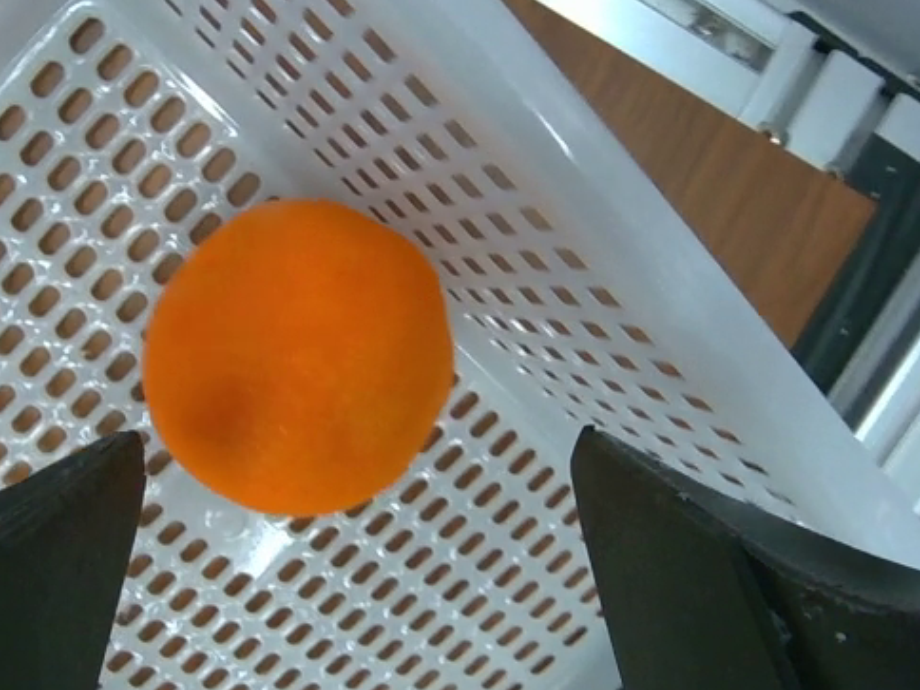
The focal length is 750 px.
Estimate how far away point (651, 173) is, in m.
0.228
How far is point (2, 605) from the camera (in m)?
0.092
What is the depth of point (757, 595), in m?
0.081
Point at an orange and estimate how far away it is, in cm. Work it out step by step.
Position in the image: (297, 356)
Opposite edges: (226, 496), (371, 220)
Size in pixels = sqrt((371 - 226)**2 + (496 - 220)**2) = 312 px
Actual size ~ 7.4 cm
Depth = focal length * actual size / size in pixels = 750 * 7.4 / 312 = 17.8 cm
